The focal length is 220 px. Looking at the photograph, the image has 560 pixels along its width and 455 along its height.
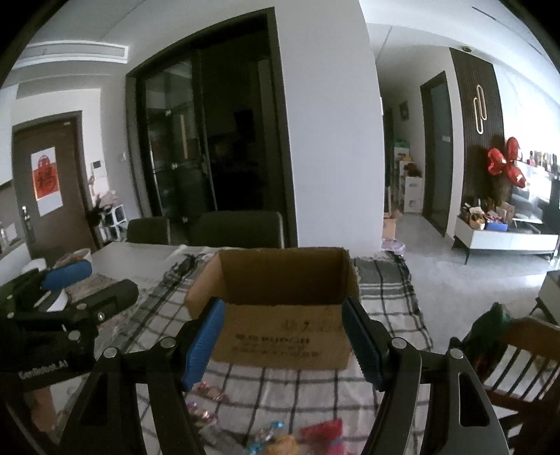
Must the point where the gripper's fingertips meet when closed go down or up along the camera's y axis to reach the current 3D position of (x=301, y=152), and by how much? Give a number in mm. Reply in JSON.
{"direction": "up", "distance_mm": 596}

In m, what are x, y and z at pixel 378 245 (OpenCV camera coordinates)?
(0.676, 0.031, 1.429)

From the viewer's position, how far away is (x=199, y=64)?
122.4 centimetres

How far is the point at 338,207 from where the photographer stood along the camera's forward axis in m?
1.379

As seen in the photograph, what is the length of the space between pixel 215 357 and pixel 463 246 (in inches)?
100.24

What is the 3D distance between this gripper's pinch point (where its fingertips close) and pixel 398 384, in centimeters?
8.6

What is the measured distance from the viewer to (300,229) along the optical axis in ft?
4.936

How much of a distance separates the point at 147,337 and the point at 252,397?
277 mm

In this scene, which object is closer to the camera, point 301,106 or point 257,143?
point 301,106

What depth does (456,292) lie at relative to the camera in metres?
1.306

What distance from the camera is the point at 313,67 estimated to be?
3.330ft

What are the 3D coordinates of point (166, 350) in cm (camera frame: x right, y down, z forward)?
(-4.6, 4.3, 6.8)

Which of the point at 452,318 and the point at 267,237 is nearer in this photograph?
the point at 267,237

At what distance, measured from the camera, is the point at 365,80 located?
988 millimetres

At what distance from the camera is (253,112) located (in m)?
1.406

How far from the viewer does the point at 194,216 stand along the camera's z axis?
1.844 metres

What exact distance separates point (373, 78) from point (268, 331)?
1444mm

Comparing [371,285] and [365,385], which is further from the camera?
[371,285]

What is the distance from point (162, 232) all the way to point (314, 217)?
3.135 feet

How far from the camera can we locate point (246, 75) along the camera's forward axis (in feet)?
4.191

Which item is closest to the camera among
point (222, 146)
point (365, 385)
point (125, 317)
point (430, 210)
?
point (365, 385)

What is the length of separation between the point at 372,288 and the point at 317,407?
0.316 m

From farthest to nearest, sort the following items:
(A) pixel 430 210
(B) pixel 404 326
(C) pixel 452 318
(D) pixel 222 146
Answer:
(A) pixel 430 210, (D) pixel 222 146, (C) pixel 452 318, (B) pixel 404 326

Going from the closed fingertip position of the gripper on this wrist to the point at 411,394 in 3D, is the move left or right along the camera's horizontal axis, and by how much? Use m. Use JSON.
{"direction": "right", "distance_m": 0.041}

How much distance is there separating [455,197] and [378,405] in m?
2.542

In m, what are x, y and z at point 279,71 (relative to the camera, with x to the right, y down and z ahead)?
(-0.026, -1.084, 1.065)

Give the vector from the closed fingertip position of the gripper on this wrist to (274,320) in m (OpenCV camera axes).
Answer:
(-0.012, 0.060, 0.122)
